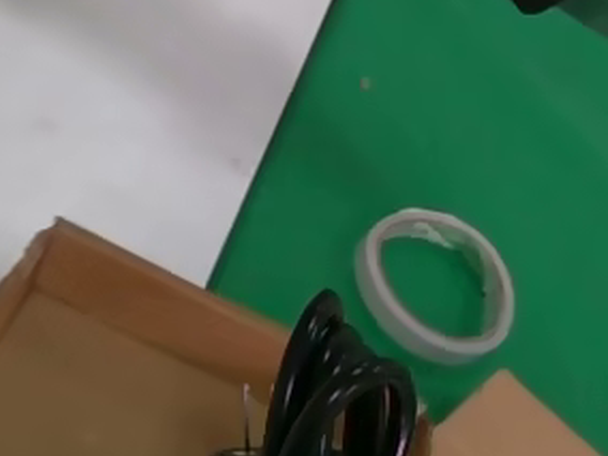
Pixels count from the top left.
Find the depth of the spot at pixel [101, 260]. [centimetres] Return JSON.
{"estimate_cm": 33.7}
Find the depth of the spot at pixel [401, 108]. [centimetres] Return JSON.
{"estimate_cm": 54.3}
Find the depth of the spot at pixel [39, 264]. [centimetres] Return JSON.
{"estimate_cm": 34.1}
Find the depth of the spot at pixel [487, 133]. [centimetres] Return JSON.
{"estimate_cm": 56.7}
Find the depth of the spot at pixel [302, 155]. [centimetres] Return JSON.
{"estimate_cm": 48.5}
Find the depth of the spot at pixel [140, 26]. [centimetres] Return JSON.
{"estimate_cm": 48.1}
